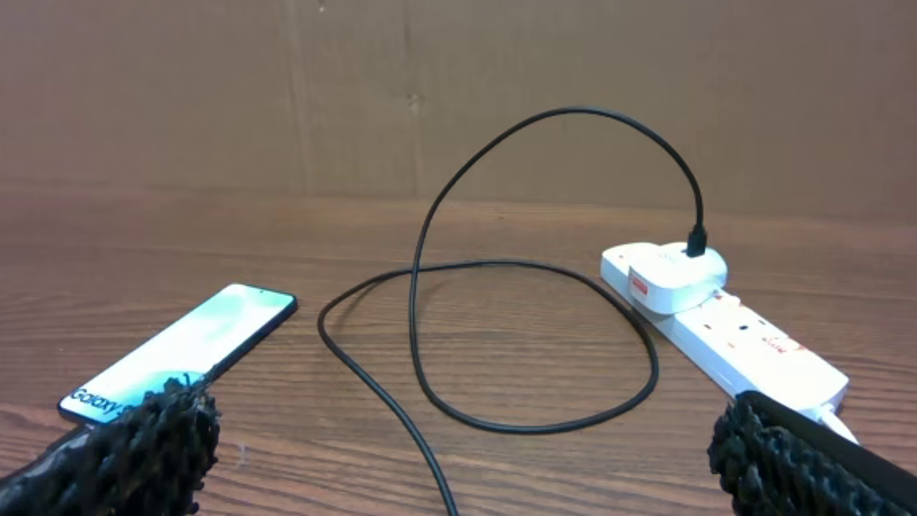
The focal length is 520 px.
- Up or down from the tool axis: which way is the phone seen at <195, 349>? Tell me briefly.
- Shift down.
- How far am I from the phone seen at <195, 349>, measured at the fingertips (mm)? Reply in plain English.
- Straight-line range from the fingertips to the phone seen at <195, 349>: 357 mm.
